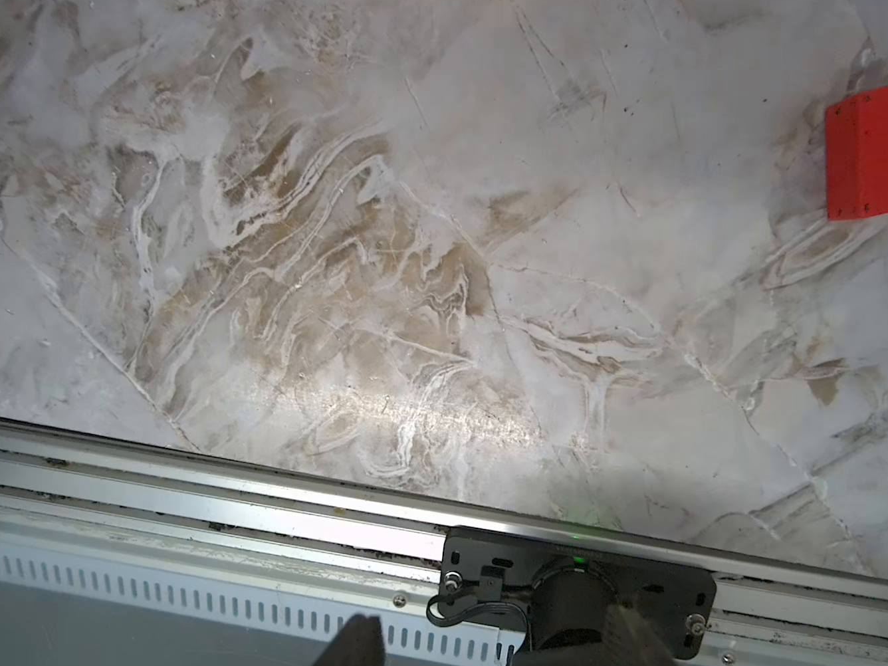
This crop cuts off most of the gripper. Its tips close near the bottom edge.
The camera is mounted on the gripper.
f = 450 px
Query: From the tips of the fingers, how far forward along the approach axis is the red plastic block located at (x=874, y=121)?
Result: 197 millimeters
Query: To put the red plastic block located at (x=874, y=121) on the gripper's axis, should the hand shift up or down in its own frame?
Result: up
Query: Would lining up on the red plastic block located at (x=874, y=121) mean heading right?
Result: yep
